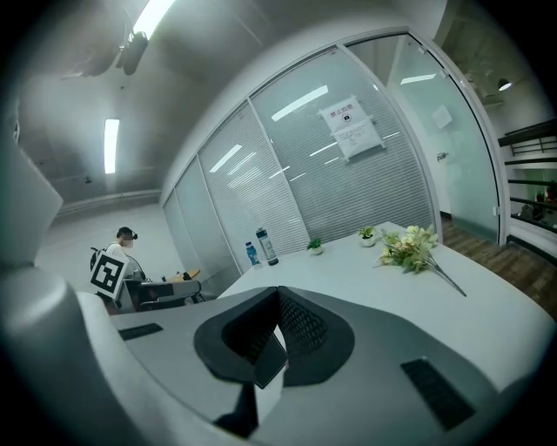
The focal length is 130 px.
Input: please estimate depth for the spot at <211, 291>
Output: Approximately 2451 mm.
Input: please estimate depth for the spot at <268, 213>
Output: Approximately 1336 mm.
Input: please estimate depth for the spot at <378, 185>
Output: Approximately 841 mm.
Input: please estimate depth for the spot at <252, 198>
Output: Approximately 1387 mm.
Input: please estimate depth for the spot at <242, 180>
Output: Approximately 1409 mm.
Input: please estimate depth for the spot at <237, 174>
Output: Approximately 1428 mm.
